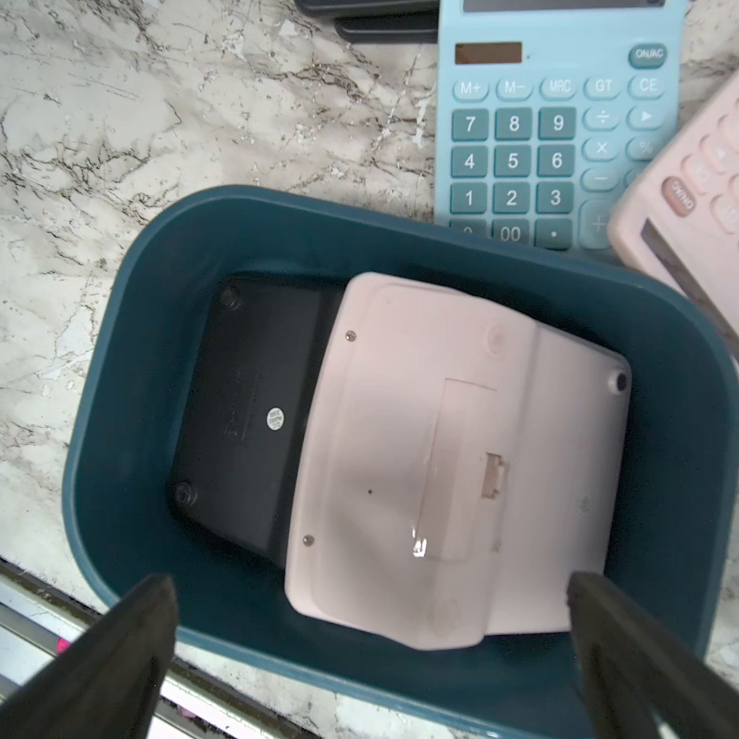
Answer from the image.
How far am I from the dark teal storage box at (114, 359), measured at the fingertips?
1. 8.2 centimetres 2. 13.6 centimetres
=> 2
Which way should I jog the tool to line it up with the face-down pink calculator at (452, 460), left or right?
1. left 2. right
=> 2
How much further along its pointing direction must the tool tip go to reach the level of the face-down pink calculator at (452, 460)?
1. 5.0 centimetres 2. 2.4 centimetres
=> 1
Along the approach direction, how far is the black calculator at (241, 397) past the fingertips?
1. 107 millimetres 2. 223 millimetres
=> 1
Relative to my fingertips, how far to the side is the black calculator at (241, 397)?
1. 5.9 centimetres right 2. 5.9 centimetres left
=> 2
